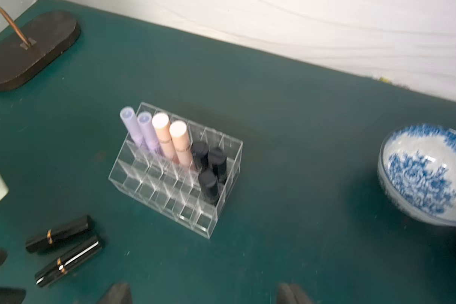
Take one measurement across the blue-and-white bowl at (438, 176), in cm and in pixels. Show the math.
True size ≈ 11.6 cm
Edge pixels: (434, 225), (450, 128)
Apparent size = √((450 - 434)² + (225 - 128)²) = 98 px
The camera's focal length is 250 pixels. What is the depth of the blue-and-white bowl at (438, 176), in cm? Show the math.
Depth = focal length · true size / apparent size = 250 · 11.6 / 98 = 29.6 cm
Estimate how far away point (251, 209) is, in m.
0.34
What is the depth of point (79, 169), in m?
0.39
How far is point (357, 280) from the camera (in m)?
0.29
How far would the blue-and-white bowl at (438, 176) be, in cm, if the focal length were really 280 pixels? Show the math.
Depth = focal length · true size / apparent size = 280 · 11.6 / 98 = 33.1 cm
